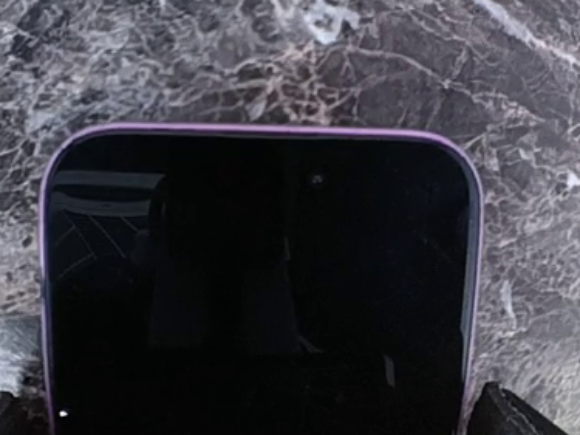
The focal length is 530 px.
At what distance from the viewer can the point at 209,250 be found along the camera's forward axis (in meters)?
0.083

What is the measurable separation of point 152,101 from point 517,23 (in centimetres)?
8.2

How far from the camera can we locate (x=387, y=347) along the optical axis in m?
0.089

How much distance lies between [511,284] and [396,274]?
3.8 centimetres

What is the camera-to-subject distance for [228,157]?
8.2cm

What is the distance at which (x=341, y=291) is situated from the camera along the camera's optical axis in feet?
0.285

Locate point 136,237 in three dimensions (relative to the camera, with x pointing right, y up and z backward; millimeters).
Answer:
(-24, -3, -81)

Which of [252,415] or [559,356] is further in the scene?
[559,356]

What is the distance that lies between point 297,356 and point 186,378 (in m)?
0.019

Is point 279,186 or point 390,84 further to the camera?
point 390,84

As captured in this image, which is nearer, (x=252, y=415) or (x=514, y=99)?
(x=252, y=415)

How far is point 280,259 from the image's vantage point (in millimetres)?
85

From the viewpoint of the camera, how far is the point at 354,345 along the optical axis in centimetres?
8.8

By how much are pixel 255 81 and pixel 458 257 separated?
50 mm

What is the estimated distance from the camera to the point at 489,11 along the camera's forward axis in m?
0.106

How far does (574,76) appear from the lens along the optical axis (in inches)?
4.33

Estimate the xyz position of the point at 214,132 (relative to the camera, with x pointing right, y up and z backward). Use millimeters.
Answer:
(-12, 13, -81)

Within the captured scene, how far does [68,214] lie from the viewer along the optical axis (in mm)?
78

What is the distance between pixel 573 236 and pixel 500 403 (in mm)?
43

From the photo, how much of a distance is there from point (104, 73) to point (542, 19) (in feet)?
0.322

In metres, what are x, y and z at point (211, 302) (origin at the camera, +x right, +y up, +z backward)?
(-0.012, -0.014, -0.084)
